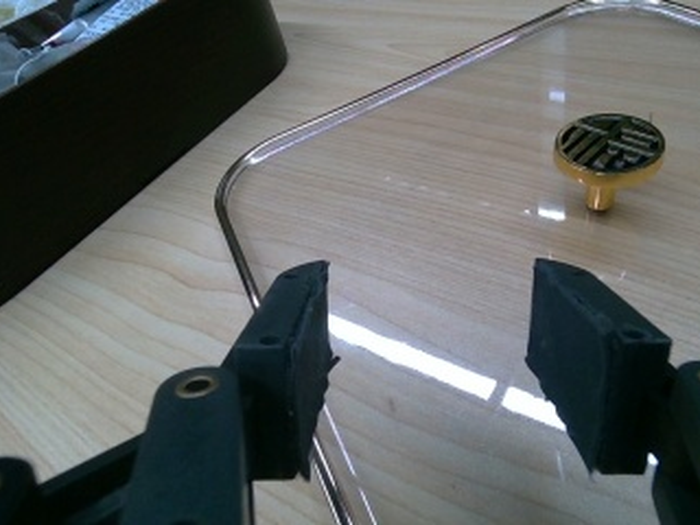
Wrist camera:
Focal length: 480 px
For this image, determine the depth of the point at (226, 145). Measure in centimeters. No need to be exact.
It's roughly 25 cm from the lens.

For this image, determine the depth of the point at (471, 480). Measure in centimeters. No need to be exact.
It's roughly 12 cm from the lens.

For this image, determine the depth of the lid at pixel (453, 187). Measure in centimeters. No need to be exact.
It's roughly 19 cm from the lens.

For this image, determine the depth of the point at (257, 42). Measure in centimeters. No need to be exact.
It's roughly 27 cm from the lens.

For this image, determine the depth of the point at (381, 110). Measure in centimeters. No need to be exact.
It's roughly 24 cm from the lens.

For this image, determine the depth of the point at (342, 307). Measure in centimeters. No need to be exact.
It's roughly 16 cm from the lens.

